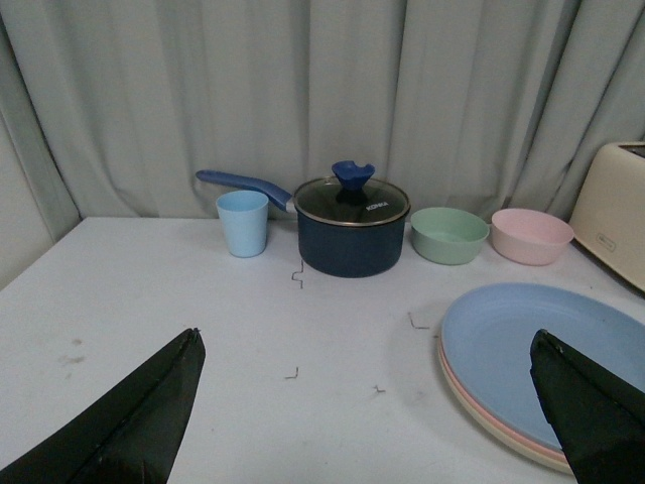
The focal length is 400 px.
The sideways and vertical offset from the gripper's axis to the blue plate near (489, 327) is 18.5 cm to the right and 24.2 cm down.
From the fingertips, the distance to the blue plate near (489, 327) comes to 41.2 cm.
